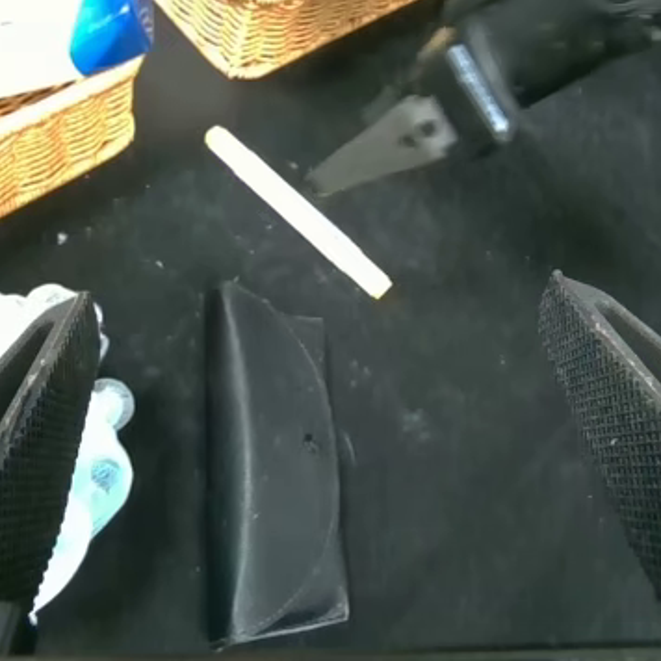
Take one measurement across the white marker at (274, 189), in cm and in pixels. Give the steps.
Physical size ≈ 15.6 cm
Endpoints: (209, 130), (386, 291)
Apparent size = √((386 - 209)² + (291 - 130)²) = 239 px
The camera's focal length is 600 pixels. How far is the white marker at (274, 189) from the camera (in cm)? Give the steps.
Depth = focal length × physical size / apparent size = 600 × 15.6 / 239 = 39.2 cm
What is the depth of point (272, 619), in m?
0.256
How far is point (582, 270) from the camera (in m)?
0.431
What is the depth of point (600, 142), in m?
0.494
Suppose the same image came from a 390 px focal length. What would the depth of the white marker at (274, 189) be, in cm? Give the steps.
Depth = focal length × physical size / apparent size = 390 × 15.6 / 239 = 25.5 cm
